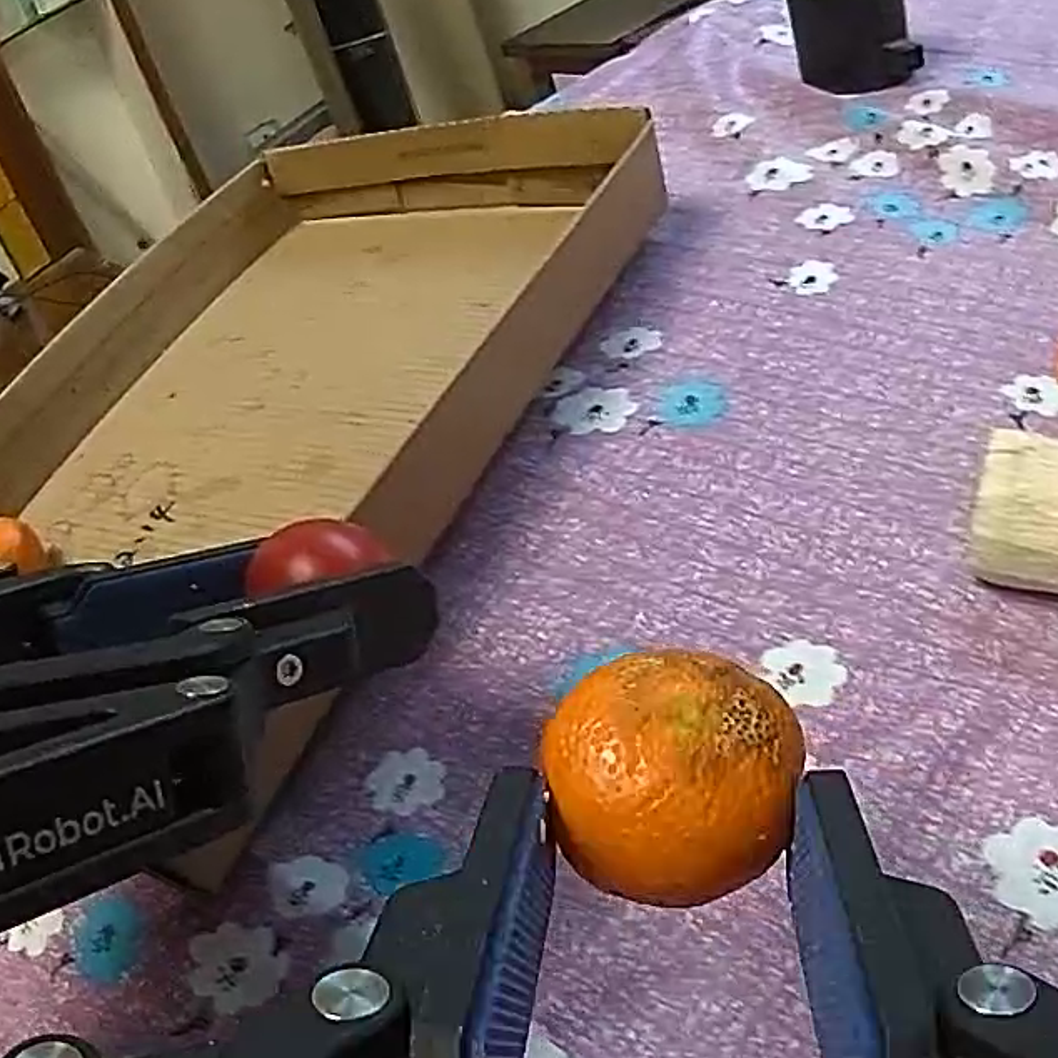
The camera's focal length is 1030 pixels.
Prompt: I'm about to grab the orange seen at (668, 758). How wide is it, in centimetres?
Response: A grasp on the orange seen at (668, 758) requires a jaw opening of about 2.9 cm.

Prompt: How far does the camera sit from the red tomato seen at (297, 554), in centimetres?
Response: From the lens, the red tomato seen at (297, 554) is about 18.3 cm away.

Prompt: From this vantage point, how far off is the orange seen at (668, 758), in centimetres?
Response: The orange seen at (668, 758) lies at roughly 11.0 cm from the camera.

